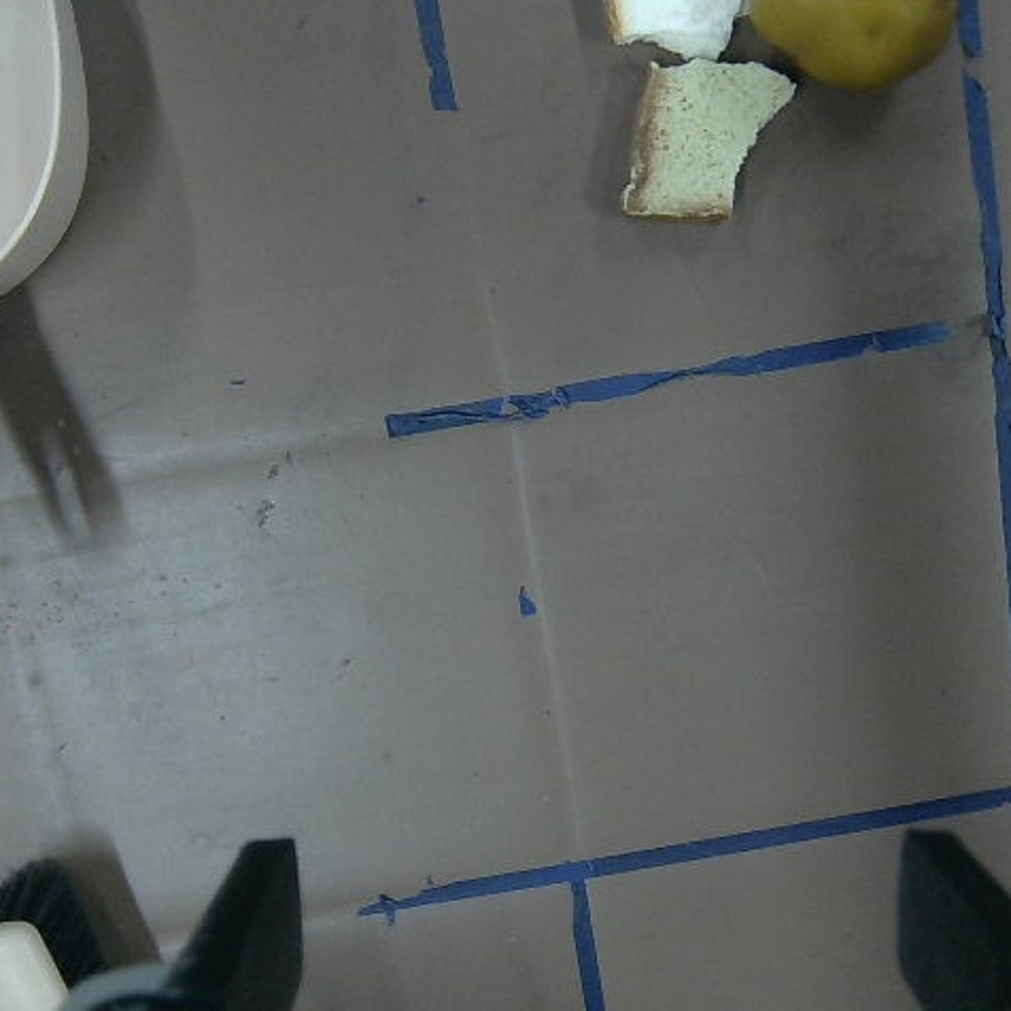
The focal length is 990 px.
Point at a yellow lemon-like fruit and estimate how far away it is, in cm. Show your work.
Pixel: (852, 39)
Opposite edges: (765, 40), (946, 40)
Apparent size = 946 - 765 = 181 px
Actual size ≈ 7.2 cm
Depth = focal length · actual size / apparent size = 990 · 7.2 / 181 = 39.4 cm
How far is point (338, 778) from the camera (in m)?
0.492
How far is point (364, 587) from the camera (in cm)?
47.6
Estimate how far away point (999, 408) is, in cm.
47.0
